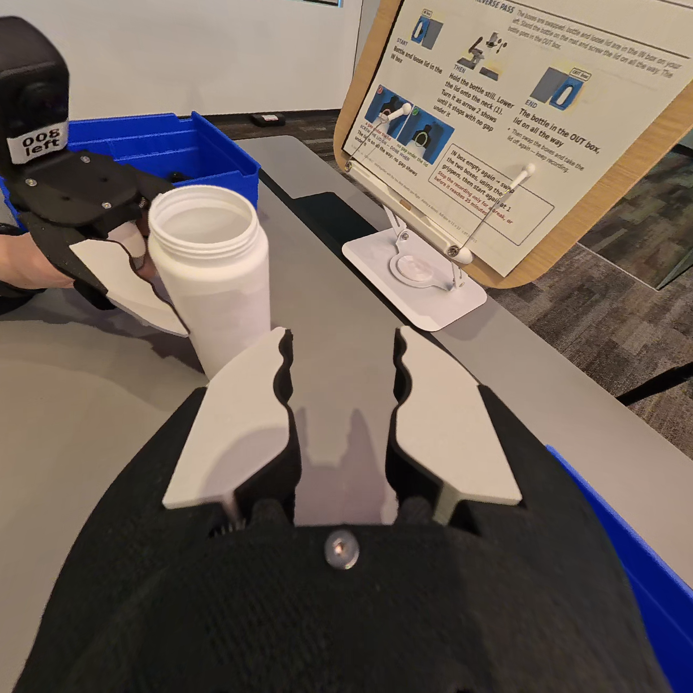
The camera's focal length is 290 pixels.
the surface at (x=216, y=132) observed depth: 19 in.
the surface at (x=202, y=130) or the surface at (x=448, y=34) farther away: The surface at (x=202, y=130).
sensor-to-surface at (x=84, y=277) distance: 8 in.
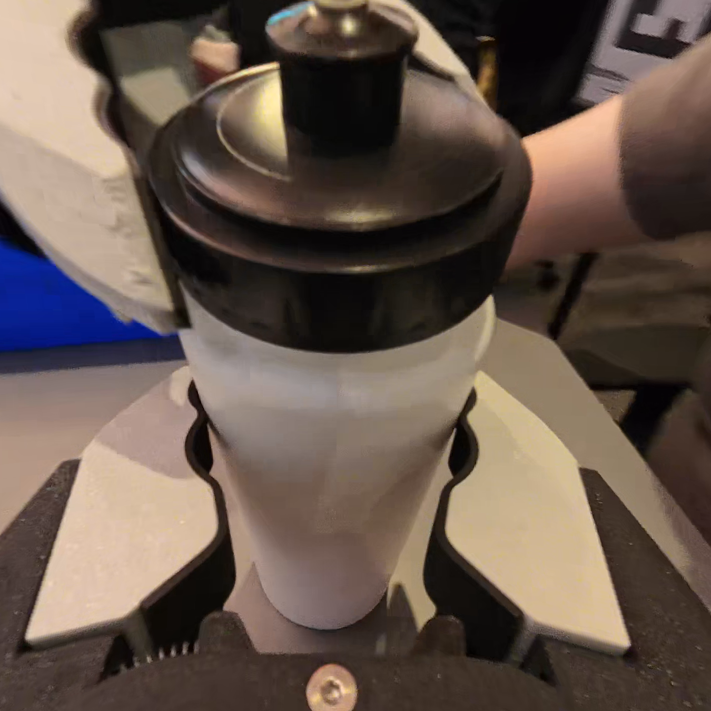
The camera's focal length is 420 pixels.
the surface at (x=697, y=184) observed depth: 11 in.
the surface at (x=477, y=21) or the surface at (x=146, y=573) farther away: The surface at (x=477, y=21).
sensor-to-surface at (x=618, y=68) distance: 26 in.
